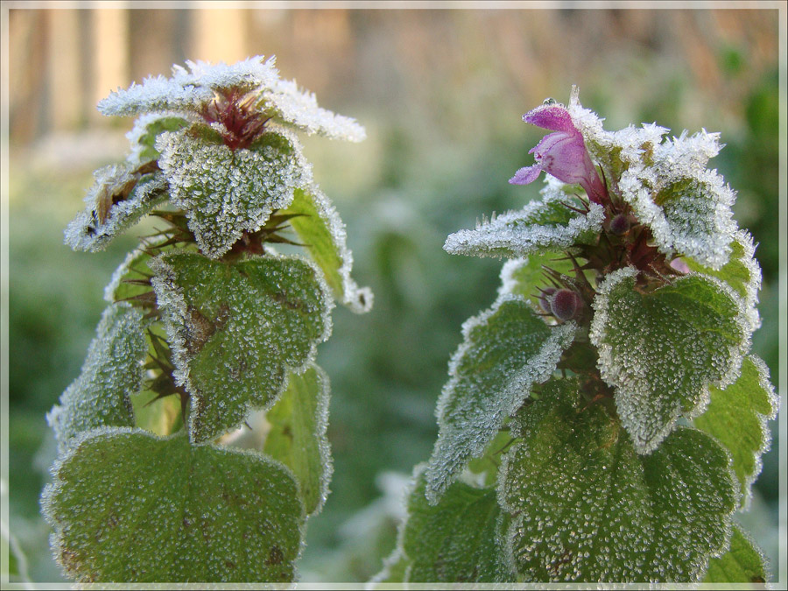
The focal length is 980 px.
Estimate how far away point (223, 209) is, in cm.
7.7
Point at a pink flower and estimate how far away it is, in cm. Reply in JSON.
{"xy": [560, 153], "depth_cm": 8.0}
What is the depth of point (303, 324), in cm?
8.1
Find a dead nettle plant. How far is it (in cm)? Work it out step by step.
Location: (204, 337)
Edge pixels: (169, 578), (243, 61)
Apparent size = √((243 - 169)² + (578 - 61)²) = 522 px
True size ≈ 4.3 cm
Distance from the camera = focal length × true size / apparent size = 980 × 4.3 / 522 = 8.1 cm
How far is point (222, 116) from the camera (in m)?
0.08
